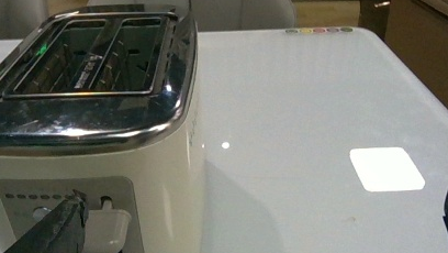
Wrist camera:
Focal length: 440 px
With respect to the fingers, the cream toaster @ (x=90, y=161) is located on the left.
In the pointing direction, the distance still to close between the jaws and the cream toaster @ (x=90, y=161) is 0.126 metres.
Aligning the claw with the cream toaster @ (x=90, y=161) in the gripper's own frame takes 0.080 metres left and 0.089 metres down.
